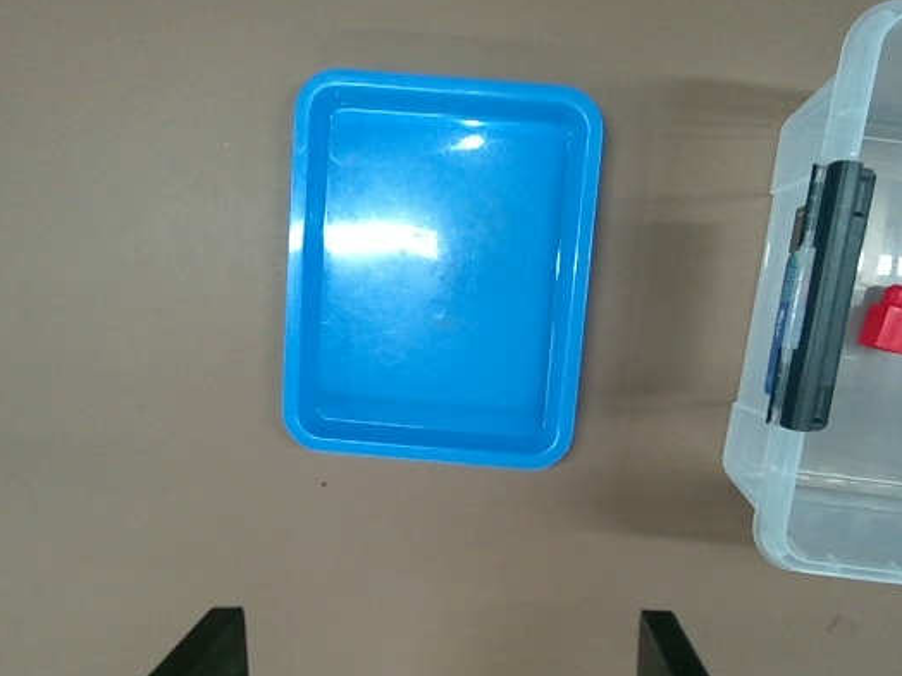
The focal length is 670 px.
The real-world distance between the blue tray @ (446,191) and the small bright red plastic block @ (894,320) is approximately 40.7 cm.
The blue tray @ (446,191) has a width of 26.4 cm.
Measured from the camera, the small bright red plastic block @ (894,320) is 57.2 cm away.
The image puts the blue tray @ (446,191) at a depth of 60.1 cm.
